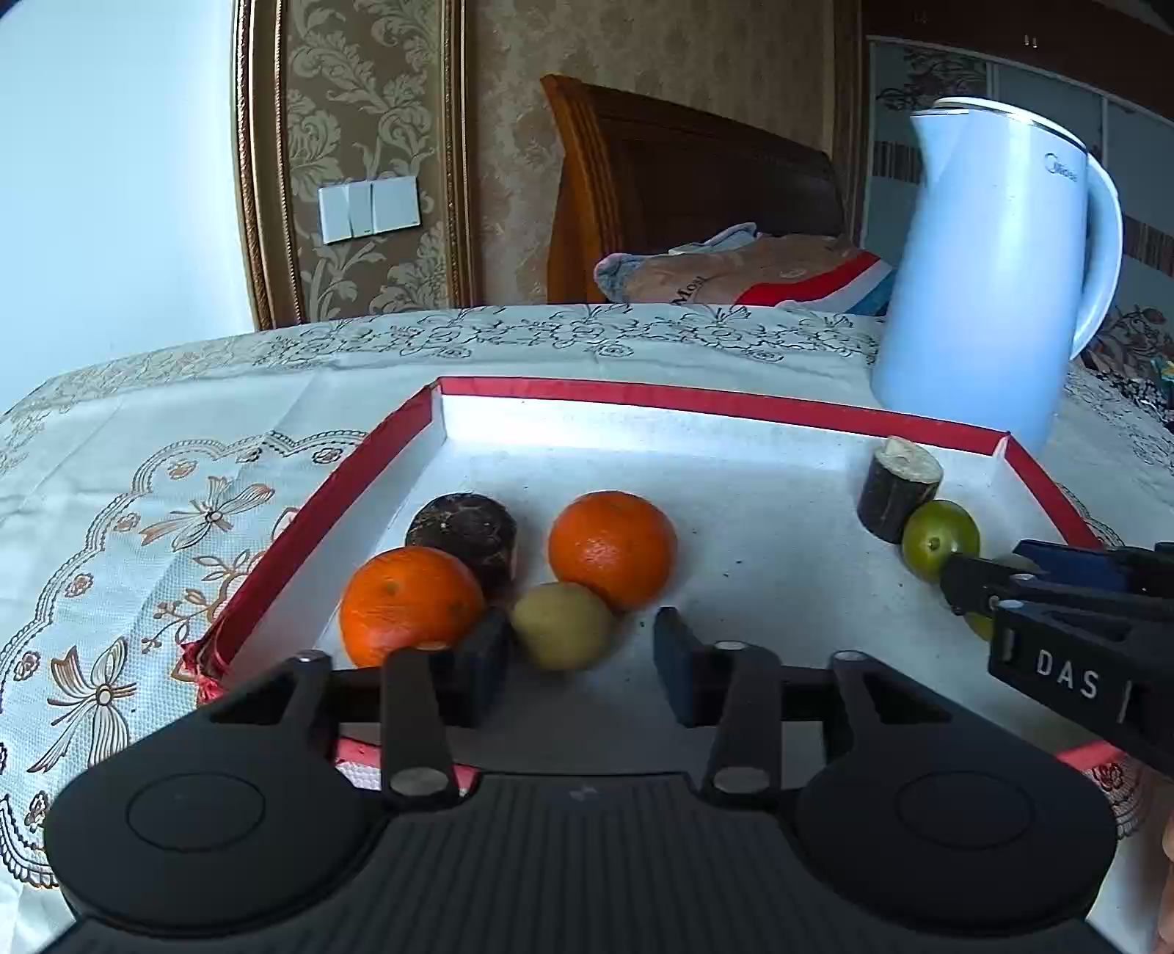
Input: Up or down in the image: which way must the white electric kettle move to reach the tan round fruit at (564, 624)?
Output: Down.
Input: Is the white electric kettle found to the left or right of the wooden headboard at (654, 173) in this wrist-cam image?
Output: Right.
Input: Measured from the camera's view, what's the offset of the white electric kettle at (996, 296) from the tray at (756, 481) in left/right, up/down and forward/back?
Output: Right by 17.4 cm, up by 11.5 cm, forward by 0.1 cm.
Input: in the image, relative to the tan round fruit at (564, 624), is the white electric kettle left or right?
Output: Right.
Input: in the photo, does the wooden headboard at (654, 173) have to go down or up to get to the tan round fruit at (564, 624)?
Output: Down.
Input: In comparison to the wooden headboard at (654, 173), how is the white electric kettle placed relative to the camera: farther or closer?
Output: Closer.
